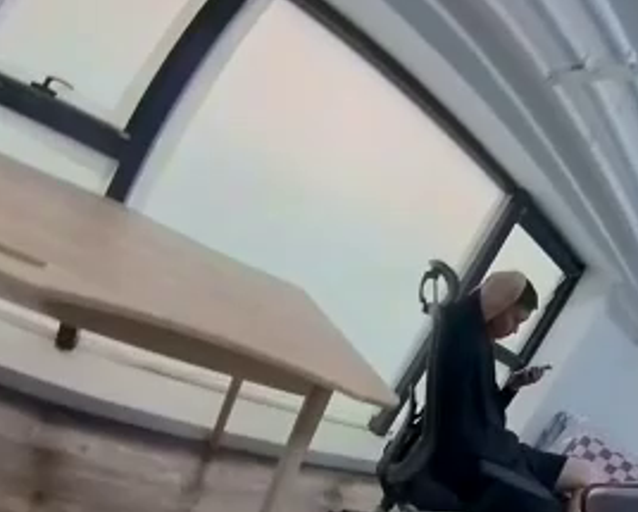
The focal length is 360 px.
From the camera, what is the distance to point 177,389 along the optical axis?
1524 millimetres

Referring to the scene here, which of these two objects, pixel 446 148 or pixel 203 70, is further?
pixel 446 148

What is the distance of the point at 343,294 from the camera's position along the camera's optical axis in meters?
1.690

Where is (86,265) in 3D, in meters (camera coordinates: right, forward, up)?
(-0.358, 0.543, -0.002)

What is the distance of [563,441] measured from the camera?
4.981ft

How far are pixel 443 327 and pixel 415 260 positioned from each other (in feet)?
2.409

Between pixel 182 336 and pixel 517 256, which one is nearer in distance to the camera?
pixel 182 336

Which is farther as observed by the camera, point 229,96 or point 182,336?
point 229,96

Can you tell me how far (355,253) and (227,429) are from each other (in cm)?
94.1

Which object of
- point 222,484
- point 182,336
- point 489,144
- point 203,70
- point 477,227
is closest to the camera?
point 182,336

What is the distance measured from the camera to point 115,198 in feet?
4.233

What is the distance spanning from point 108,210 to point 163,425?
2.727 feet

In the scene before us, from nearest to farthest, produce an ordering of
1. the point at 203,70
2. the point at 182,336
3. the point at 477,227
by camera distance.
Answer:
the point at 182,336, the point at 203,70, the point at 477,227

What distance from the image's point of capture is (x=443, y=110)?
1516 millimetres

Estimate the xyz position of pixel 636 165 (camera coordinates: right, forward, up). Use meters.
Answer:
(1.261, 1.136, 0.453)

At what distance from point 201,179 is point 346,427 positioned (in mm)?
1438

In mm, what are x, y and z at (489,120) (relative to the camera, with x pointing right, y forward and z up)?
(651, 1342, 576)

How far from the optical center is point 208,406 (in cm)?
149.4

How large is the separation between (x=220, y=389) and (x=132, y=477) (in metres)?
0.679

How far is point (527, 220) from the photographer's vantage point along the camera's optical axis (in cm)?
177.8

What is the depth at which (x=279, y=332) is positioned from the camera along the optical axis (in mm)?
695

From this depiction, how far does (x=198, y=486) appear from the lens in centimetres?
109.3

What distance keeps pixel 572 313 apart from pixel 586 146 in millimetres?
1149
